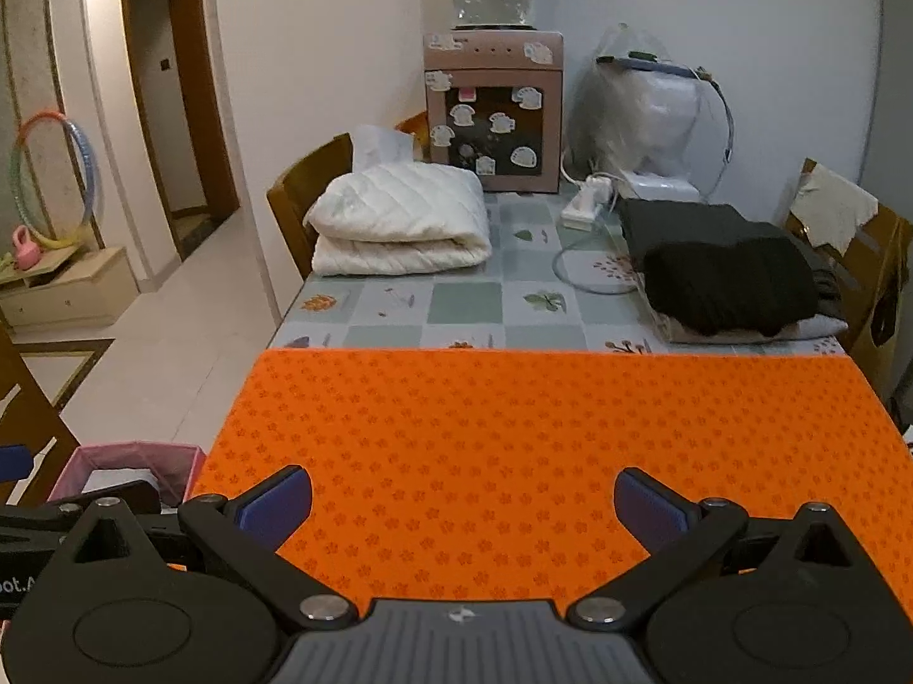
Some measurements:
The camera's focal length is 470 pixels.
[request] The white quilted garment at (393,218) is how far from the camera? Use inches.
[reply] About 25.3in from the camera.
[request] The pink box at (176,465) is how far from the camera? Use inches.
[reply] About 23.3in from the camera.
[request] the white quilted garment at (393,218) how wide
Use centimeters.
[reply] Close to 25.2cm.
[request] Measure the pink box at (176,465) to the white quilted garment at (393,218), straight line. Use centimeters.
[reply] roughly 48.4cm
